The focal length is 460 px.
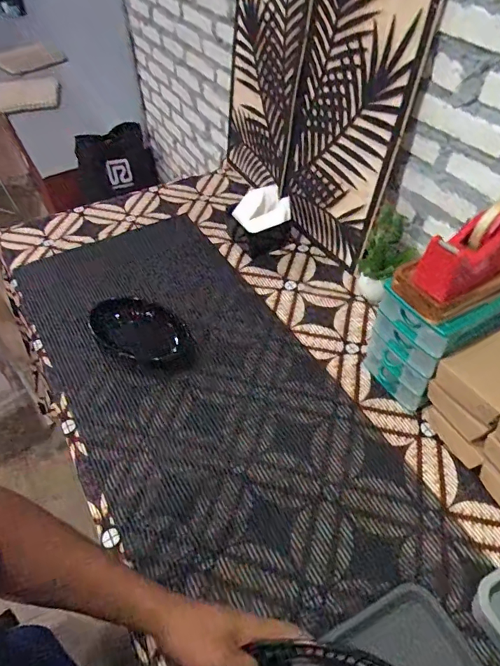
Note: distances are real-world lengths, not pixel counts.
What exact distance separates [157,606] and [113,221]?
3.254 feet

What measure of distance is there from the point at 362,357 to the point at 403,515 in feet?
1.009

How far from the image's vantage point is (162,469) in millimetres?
747

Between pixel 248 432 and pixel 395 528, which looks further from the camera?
pixel 248 432

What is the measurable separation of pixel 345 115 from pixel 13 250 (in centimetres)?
86.9

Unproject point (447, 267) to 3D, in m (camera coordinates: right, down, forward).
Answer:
(0.263, -0.087, 0.608)

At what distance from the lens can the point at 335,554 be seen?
64.4 cm

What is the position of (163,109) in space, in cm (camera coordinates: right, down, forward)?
(-37.5, -97.0, 197.3)

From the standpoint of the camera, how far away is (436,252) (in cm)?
61.9

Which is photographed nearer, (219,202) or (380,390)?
(380,390)

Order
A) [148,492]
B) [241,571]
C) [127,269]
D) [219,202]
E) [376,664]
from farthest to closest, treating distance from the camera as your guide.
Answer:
[219,202] > [127,269] > [148,492] > [241,571] > [376,664]

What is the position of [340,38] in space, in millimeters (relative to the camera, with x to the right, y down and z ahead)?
(177, -575, 887)

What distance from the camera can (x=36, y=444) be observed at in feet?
5.710

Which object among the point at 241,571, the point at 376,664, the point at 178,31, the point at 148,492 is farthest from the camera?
the point at 178,31

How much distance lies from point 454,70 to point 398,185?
0.228 meters

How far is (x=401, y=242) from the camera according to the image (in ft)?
2.997

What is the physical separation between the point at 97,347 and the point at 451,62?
81.3cm

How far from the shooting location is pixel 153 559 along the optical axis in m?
0.639

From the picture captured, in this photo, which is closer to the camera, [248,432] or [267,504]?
[267,504]

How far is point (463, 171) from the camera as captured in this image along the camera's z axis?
0.788 metres

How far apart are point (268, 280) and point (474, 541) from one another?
25.32 inches

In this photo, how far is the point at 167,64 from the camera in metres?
2.003

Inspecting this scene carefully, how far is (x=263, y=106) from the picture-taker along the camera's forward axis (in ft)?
3.748
